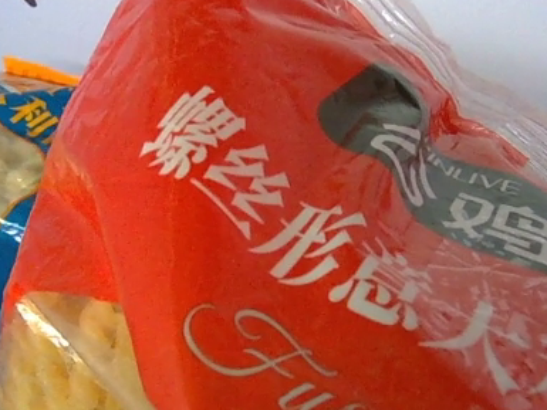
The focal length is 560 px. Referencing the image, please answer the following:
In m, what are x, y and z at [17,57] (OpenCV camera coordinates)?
(-0.226, -0.131, 0.473)

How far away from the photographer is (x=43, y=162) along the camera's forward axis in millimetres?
225

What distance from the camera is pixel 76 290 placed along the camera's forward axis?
0.101m

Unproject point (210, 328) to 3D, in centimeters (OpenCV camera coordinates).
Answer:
(-0.9, 1.7, 7.5)

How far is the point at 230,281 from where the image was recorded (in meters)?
0.082

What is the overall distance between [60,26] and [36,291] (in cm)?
39.3

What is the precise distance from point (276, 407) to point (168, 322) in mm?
19

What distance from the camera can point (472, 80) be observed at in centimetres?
35.2

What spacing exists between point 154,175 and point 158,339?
1.31 inches

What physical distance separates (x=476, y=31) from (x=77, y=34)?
0.297 m

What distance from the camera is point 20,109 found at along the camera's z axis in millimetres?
229

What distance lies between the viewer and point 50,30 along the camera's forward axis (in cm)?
44.5

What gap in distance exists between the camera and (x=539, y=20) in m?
0.322

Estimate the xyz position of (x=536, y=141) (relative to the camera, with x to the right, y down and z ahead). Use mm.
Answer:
(163, -40, 359)

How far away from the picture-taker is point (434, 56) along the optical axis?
1.155 ft

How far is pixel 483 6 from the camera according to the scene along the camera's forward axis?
32.7 centimetres
